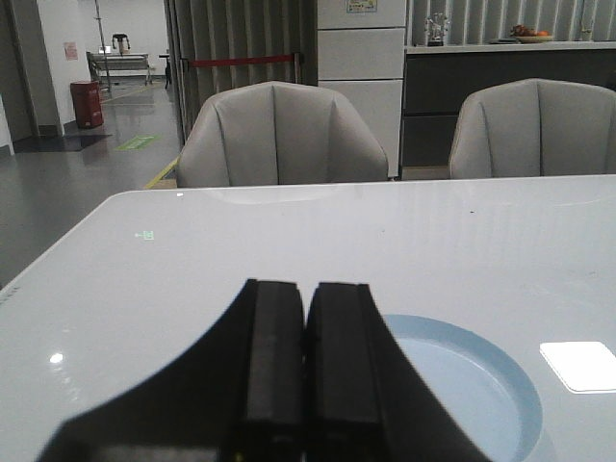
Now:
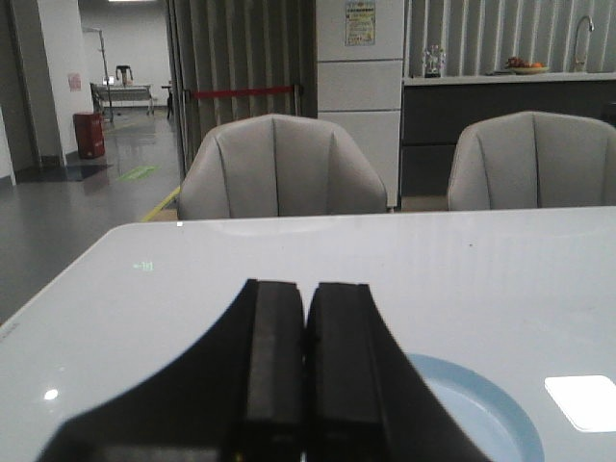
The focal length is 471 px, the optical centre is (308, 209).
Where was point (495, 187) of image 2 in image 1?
[497, 155]
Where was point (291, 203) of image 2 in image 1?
[291, 171]
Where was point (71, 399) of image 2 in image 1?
[74, 360]
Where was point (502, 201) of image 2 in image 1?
[505, 169]
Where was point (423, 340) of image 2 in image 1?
[423, 304]
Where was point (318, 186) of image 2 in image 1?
[318, 155]
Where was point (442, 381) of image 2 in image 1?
[440, 342]
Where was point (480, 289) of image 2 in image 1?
[480, 255]
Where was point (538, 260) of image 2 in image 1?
[539, 227]
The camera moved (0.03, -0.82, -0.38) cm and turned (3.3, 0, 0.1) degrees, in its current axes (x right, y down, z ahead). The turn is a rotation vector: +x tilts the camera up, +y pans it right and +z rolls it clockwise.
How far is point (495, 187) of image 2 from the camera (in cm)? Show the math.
Same point in image 1: (497, 155)
Lens distortion: small
Without the rotation = (497, 155) rotated by (-3.3, 0, -0.1) degrees = (496, 182)
Parallax in y = 182 − 187 = -5 px, too small to triangulate
Estimated depth ≈ 107.0 cm
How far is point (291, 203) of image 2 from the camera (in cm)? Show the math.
Same point in image 1: (291, 171)
Lens distortion: small
Without the rotation = (291, 171) rotated by (-3.3, 0, -0.1) degrees = (291, 198)
Parallax in y = 198 − 203 = -5 px, too small to triangulate
Estimated depth ≈ 116.9 cm
